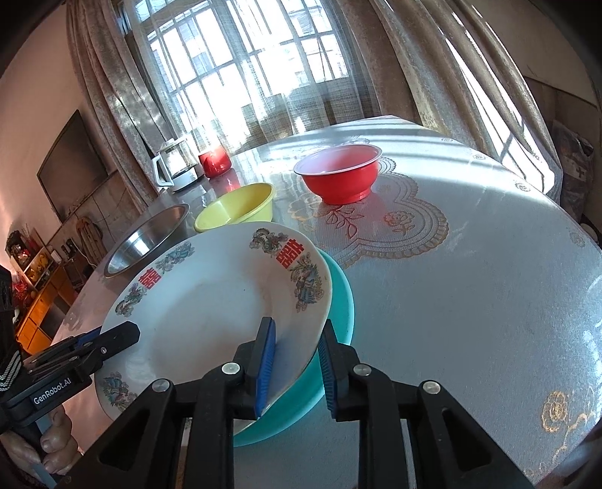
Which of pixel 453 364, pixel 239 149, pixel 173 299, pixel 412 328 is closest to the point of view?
pixel 453 364

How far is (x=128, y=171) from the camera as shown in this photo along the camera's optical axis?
1043mm

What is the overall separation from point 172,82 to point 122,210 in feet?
3.154

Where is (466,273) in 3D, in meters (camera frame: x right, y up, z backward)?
(0.133, -0.021, -0.152)

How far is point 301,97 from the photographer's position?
94.7 cm

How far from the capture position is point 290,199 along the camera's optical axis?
347 millimetres

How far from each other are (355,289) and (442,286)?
0.070 meters

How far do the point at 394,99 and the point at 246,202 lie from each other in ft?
2.830

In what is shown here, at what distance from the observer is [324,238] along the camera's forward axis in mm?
242

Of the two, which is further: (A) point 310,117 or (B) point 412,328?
(A) point 310,117

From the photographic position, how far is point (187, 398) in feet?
0.191

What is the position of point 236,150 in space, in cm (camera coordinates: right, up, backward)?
(-32.5, 49.1, -109.8)

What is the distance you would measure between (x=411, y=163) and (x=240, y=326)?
1.150 feet

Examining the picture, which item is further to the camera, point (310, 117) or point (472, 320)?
point (310, 117)

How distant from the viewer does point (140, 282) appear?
18.6cm

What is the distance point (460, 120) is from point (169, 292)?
1.003 m

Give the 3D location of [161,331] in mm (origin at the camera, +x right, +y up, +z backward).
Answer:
(-121, -73, -164)

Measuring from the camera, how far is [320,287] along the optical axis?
125 mm

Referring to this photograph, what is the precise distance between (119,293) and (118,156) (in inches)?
46.26

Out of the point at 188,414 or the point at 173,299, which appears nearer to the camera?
the point at 188,414

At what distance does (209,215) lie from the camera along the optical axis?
1.026 feet

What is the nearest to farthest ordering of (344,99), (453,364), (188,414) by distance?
(188,414)
(453,364)
(344,99)

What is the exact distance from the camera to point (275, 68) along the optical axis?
2.847ft
